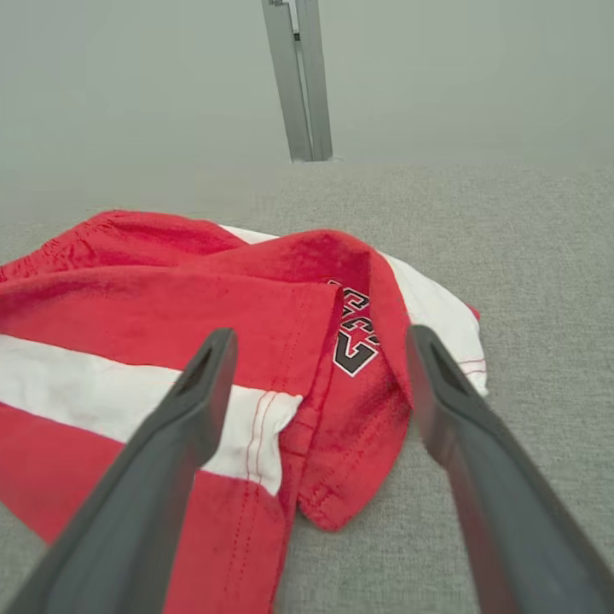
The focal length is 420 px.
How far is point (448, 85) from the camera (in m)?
0.62
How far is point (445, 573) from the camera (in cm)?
15.7
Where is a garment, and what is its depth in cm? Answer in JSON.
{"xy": [33, 348], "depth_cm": 23.4}
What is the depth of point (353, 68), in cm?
62.6
